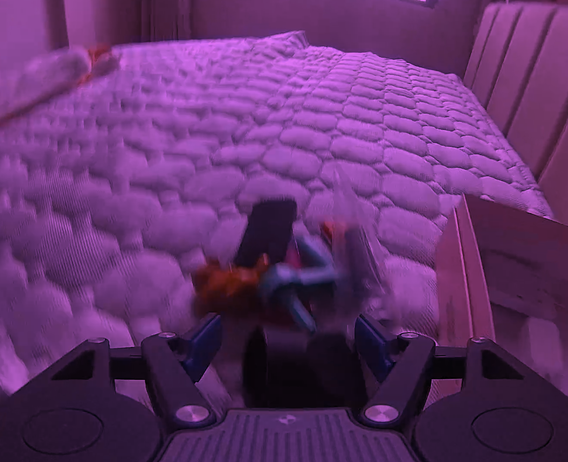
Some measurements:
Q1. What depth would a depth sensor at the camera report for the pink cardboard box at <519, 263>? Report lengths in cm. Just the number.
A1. 23.9

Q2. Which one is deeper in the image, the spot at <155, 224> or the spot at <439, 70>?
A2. spot at <439, 70>

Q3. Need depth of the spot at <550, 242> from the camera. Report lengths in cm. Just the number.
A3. 22.0

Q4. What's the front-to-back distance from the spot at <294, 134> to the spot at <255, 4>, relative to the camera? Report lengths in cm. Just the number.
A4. 123.5

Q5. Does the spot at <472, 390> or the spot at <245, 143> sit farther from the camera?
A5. spot at <245, 143>

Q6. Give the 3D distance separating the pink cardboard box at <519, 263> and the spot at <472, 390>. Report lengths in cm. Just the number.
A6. 25.4

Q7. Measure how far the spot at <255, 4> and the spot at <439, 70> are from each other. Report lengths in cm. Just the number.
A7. 121.5

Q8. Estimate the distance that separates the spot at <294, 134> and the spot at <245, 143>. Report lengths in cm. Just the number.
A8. 7.1

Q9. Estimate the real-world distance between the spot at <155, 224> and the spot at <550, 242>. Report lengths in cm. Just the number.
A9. 37.3

